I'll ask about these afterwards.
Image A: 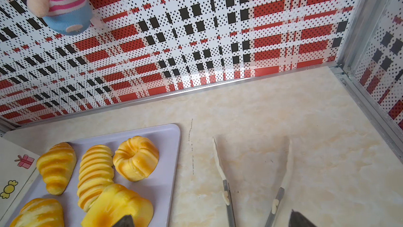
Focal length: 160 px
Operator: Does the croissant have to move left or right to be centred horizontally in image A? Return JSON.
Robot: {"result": "right"}
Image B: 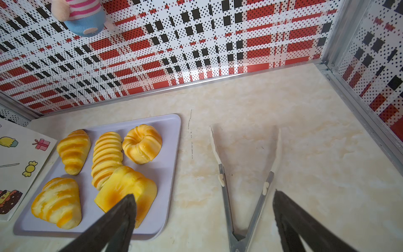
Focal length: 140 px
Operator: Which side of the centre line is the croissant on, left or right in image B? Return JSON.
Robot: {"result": "left"}
